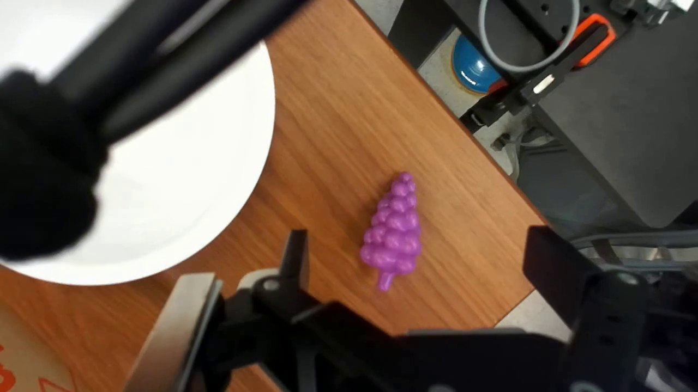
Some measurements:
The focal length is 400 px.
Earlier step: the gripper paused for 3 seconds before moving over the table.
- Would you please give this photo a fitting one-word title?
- Reaching
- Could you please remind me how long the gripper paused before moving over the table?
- The gripper paused for 3 seconds.
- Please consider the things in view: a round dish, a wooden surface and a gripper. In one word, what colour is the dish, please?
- White
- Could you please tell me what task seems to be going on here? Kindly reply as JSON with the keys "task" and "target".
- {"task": "possibly picking up an object from the table", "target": "purple toy shaped like a bunch of grapes"}
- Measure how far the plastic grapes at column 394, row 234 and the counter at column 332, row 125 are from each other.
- ~9.4 centimetres
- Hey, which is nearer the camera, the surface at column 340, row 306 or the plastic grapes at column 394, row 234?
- the surface at column 340, row 306
